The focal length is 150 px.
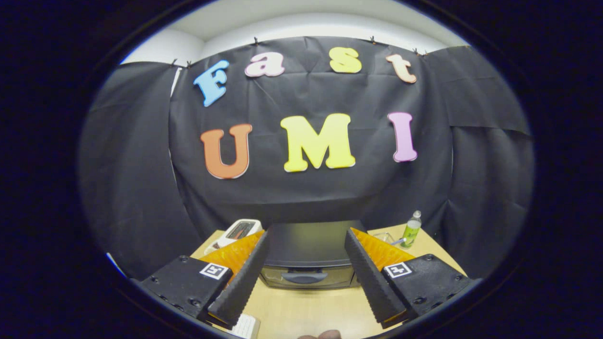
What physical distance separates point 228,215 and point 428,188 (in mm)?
1250

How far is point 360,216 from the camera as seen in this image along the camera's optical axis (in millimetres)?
776

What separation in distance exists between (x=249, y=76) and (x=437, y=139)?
124.9 centimetres

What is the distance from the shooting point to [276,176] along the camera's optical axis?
2.509 ft

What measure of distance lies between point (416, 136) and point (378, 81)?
1.435ft

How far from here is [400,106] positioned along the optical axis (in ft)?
2.26

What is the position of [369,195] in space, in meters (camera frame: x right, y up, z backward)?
(0.364, -0.156, -0.755)

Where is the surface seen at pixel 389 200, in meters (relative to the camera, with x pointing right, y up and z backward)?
(0.500, -0.206, -0.764)

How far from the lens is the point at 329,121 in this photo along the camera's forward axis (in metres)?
0.74

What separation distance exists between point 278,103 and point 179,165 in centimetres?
72.8

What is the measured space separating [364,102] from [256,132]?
0.61 metres

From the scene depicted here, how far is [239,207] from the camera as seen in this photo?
0.77 meters

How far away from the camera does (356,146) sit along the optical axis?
2.467 ft

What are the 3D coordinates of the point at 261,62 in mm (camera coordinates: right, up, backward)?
(-255, 748, -687)

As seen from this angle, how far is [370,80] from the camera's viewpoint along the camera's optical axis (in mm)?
689

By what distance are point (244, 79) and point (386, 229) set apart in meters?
1.29

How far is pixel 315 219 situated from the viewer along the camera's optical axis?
0.78 meters

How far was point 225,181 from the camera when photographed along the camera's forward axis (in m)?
0.76
